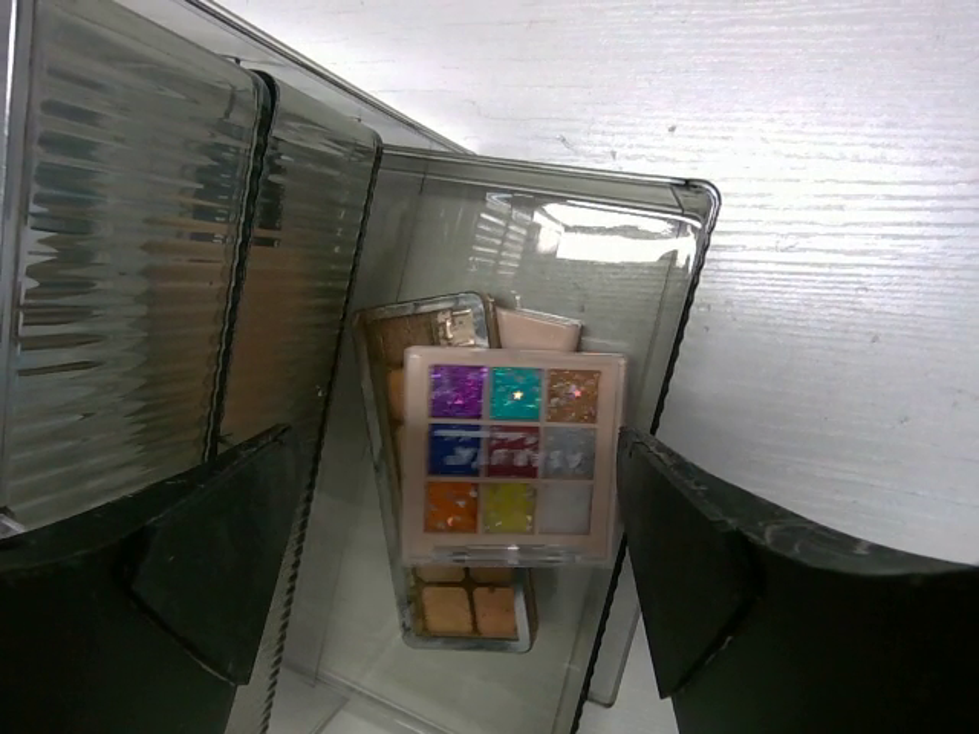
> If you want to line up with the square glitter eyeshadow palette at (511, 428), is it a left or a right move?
right
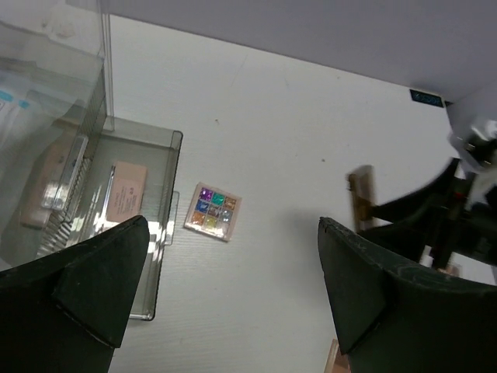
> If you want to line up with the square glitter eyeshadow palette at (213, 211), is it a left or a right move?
left
